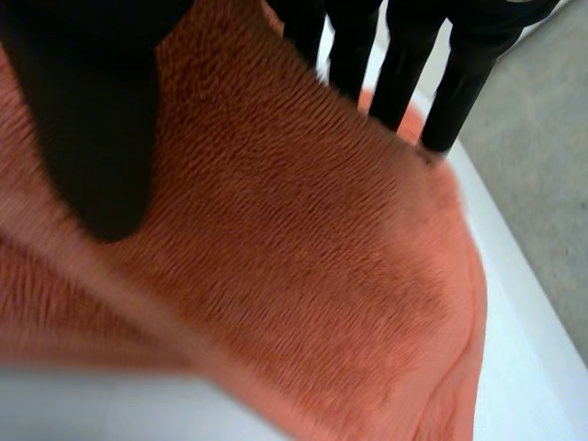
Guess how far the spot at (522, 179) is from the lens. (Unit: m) 0.603 metres
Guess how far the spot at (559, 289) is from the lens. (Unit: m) 0.499 metres
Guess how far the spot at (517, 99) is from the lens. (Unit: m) 0.669 metres
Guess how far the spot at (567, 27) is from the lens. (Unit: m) 0.645 metres
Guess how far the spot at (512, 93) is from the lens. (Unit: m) 0.683 metres
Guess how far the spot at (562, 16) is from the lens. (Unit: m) 0.658 metres
